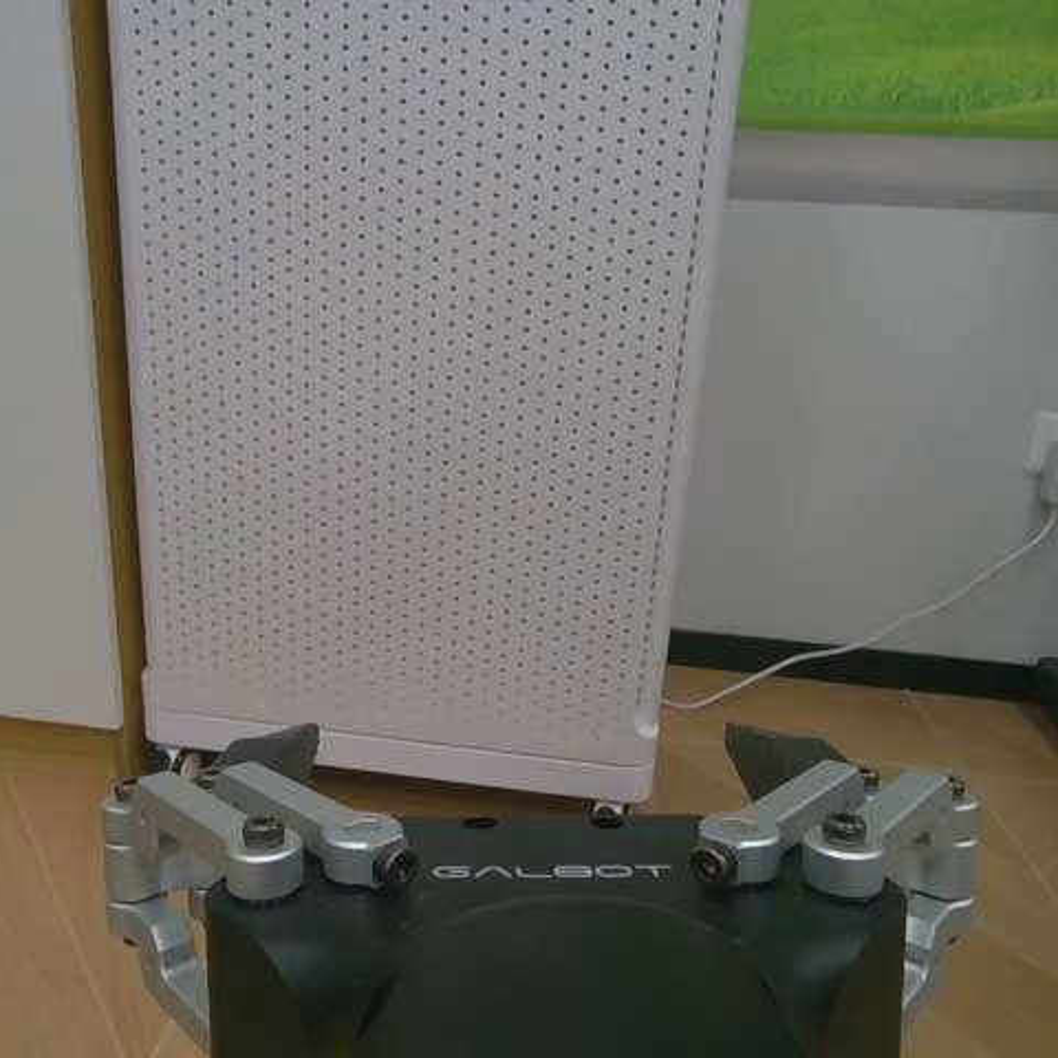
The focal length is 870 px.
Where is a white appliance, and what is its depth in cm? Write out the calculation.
Position in the image: (419, 225)
Edge pixels: (133, 400), (695, 400)
Apparent size = 695 − 133 = 562 px
Actual size ≈ 54.1 cm
Distance from the camera = focal length × actual size / apparent size = 870 × 54.1 / 562 = 83.7 cm
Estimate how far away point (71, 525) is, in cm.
89.1
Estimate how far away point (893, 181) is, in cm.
113.9
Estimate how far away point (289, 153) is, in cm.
76.8
